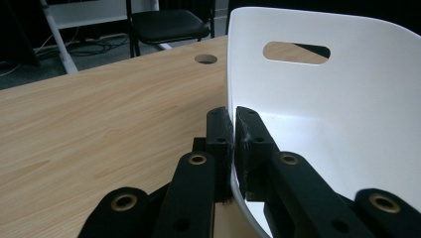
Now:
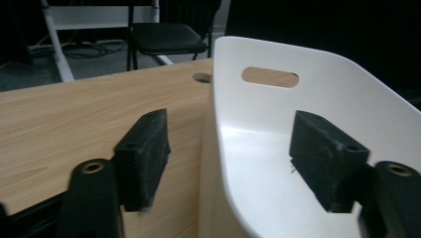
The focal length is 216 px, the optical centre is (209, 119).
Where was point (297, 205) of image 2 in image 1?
hidden
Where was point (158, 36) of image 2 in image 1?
[158, 24]
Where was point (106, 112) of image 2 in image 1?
[107, 101]
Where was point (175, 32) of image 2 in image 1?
[175, 18]
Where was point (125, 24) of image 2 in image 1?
[125, 16]
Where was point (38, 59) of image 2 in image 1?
[45, 60]
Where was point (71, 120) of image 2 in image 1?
[73, 112]
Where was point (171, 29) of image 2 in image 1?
[171, 15]
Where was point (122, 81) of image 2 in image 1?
[122, 69]
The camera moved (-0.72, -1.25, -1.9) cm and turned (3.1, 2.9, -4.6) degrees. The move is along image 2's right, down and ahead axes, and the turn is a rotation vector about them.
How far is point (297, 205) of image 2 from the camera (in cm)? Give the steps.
Match in image 1: hidden, so can't triangulate
Depth by eye ≈ 25.0 cm
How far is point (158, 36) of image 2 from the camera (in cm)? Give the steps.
Match in image 1: (158, 24)
Lens distortion: small
Corrected for the turn = (158, 24) rotated by (-3.1, -2.9, 4.6) degrees = (155, 32)
Parallax in y = 32 - 36 = -4 px, too small to triangulate
Depth by eye ≈ 110.9 cm
